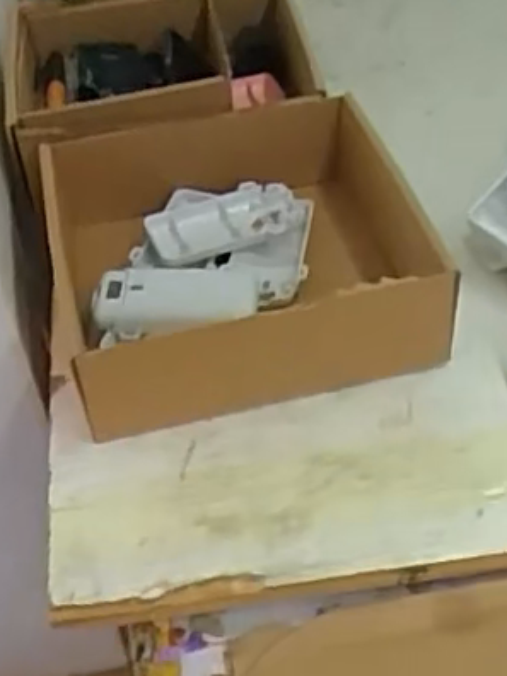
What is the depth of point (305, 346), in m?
0.569
